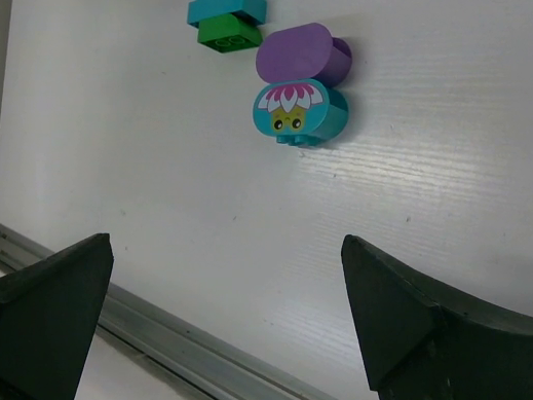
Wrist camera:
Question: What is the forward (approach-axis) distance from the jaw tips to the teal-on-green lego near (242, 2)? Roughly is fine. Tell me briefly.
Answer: Estimated 24 centimetres.

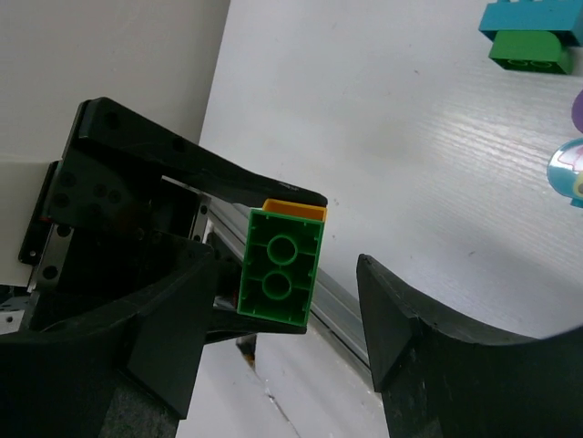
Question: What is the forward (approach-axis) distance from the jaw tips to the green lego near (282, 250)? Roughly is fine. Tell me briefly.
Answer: Estimated 1 centimetre.

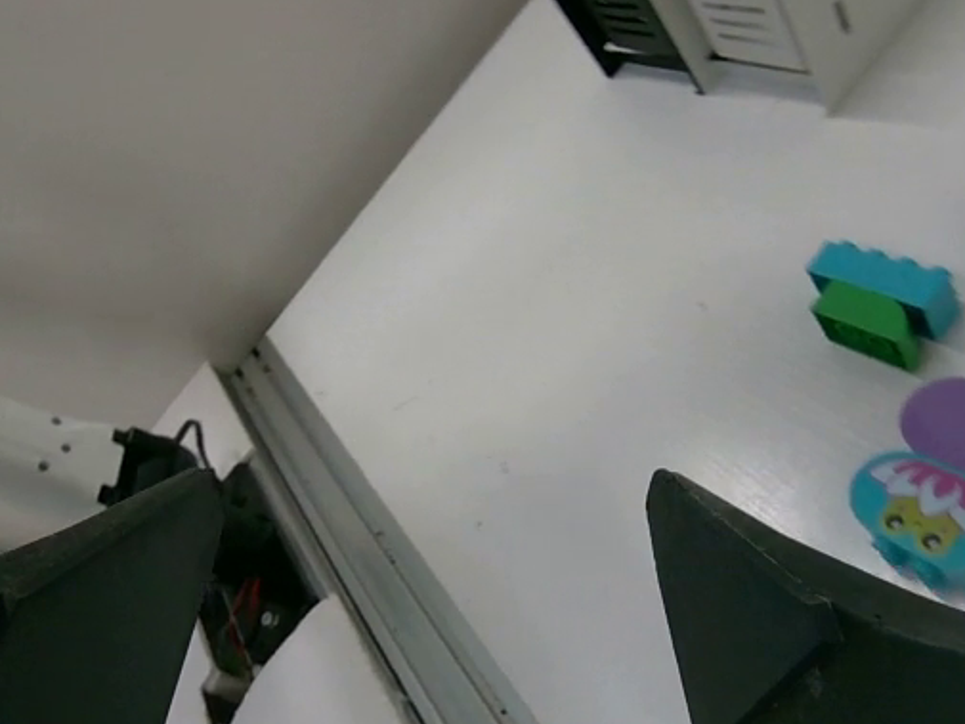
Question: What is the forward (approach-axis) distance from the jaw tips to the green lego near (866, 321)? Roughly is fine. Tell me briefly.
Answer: Estimated 17 centimetres.

